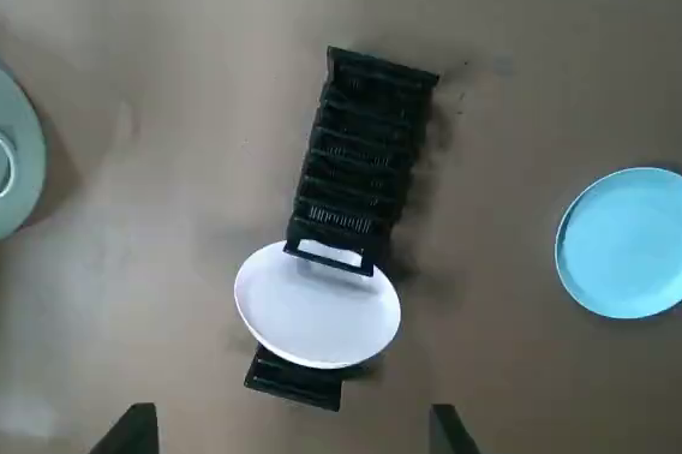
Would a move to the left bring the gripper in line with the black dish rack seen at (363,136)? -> no
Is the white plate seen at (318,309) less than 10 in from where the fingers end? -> no
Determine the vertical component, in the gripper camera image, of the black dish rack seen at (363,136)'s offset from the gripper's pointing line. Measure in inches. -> Offset is 5.3 in up.
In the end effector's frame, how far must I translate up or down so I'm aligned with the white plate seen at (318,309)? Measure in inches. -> Go 2.4 in down.
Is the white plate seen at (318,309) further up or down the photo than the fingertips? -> In the photo, the white plate seen at (318,309) appears further up.
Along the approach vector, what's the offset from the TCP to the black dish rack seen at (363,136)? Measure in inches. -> The black dish rack seen at (363,136): 15.4 in.
